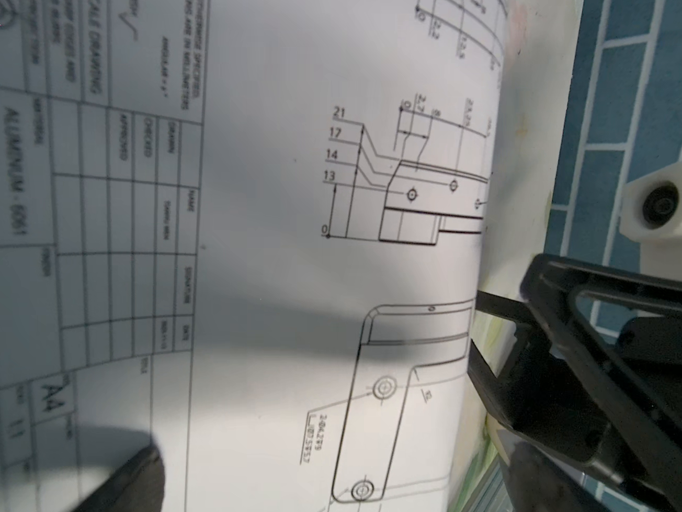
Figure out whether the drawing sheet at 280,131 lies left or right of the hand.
left
